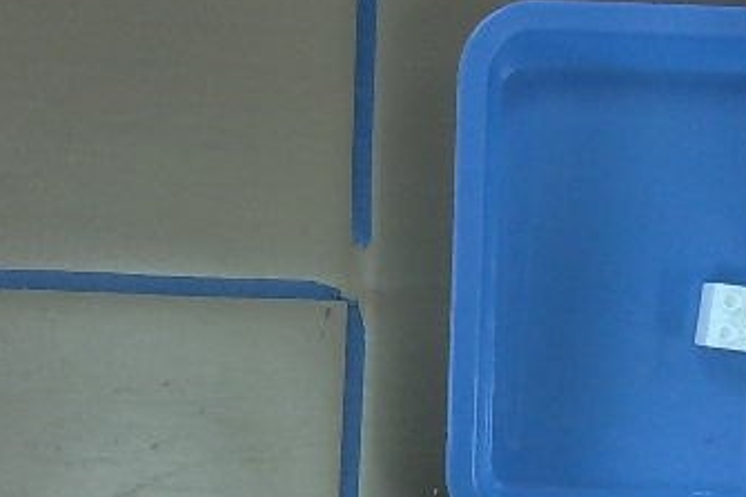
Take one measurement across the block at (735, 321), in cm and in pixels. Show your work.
Actual span ≈ 3.1 cm
Opposite edges: (731, 348), (741, 286)
Span in the image = √((741 − 731)² + (348 − 286)²) = 63 px
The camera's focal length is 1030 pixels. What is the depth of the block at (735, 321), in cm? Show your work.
Distance = focal length × actual span / span in the image = 1030 × 3.1 / 63 = 50.7 cm
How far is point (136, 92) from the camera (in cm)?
52.6
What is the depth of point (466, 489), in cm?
51.0
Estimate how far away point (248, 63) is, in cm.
52.7
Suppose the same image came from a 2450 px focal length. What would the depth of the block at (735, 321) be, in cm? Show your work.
Distance = focal length × actual span / span in the image = 2450 × 3.1 / 63 = 120.6 cm
